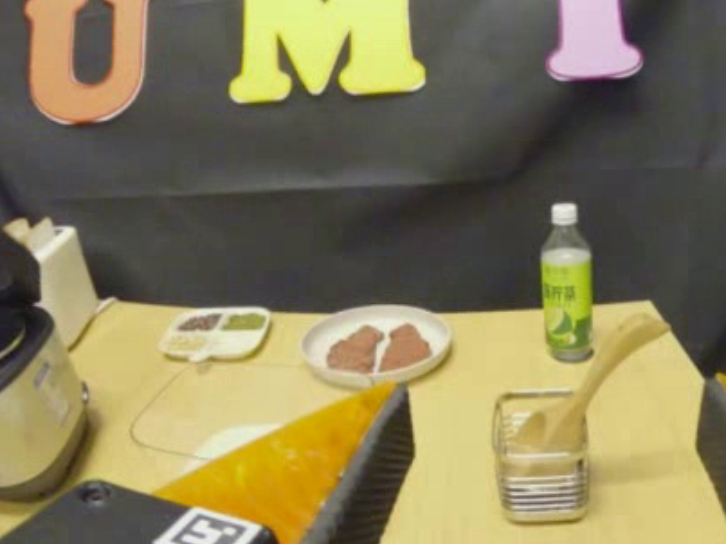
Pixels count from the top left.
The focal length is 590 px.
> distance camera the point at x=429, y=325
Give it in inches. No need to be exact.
Its depth is about 31 inches.
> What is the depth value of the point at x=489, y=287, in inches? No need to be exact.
I'd say 39 inches.
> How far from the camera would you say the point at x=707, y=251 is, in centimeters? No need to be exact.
85 centimeters or so.
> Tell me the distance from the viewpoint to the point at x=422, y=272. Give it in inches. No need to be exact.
About 40 inches.
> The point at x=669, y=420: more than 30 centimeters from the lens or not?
yes
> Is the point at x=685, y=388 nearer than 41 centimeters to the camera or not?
no
